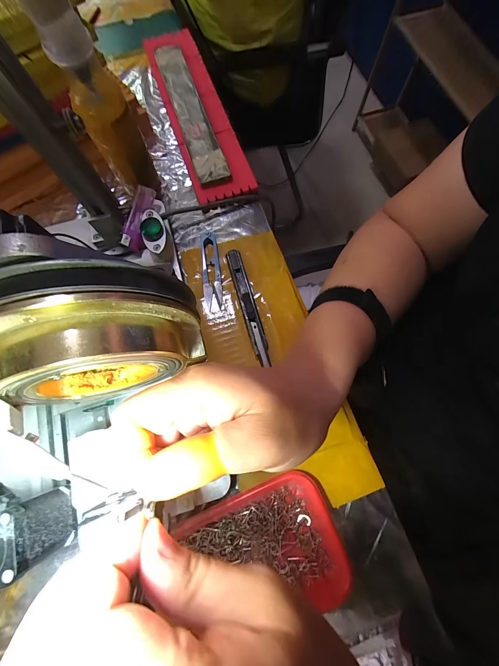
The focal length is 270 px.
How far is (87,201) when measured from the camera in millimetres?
273

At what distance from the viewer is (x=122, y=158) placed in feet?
1.042

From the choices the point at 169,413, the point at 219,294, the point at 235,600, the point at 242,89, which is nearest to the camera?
the point at 235,600

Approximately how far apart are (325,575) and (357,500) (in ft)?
0.224

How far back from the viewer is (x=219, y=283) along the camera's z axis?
32.2cm

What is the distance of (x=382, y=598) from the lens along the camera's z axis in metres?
0.236

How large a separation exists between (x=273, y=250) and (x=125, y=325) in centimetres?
25.7

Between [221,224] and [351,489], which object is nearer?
[351,489]

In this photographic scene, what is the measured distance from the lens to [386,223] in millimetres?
272

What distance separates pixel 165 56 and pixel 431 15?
117.8cm

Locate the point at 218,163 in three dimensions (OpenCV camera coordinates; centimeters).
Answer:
(-4.2, -22.7, 35.6)

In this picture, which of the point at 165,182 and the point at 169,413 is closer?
the point at 169,413

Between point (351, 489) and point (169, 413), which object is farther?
point (351, 489)

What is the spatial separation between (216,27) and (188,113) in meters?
0.501

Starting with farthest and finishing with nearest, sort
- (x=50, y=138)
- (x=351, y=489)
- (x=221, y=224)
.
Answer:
(x=221, y=224) → (x=351, y=489) → (x=50, y=138)

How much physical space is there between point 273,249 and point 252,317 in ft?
0.341

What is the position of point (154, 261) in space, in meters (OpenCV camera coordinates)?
(-0.113, -0.084, 0.316)

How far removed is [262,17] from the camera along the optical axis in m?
0.588

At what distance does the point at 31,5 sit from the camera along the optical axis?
204 millimetres

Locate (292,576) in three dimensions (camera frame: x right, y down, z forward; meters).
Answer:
(0.038, 0.216, 0.236)

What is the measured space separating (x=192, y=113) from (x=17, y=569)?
531 millimetres

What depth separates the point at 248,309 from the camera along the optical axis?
0.996 ft

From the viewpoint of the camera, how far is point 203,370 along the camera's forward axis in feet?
0.478
